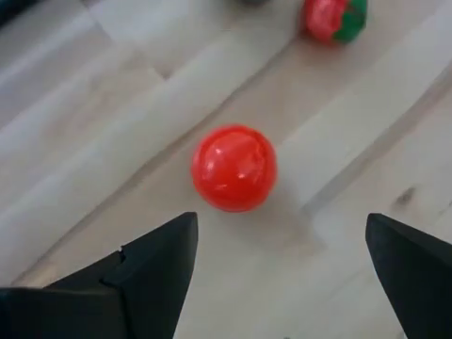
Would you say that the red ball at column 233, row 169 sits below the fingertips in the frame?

No.

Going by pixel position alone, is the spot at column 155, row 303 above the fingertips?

No.

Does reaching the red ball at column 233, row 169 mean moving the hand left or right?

Should be left.

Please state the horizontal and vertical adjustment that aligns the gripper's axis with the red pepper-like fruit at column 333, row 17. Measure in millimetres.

In the tool frame, pointing the fingers straight at the red pepper-like fruit at column 333, row 17 calls for a shift of 39 millimetres to the right and 82 millimetres up.

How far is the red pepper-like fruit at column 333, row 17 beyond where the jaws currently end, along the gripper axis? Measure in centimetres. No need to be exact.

Roughly 12 centimetres ahead of the tips.

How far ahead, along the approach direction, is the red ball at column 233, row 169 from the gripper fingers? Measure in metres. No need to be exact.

That'd be 0.07 metres.

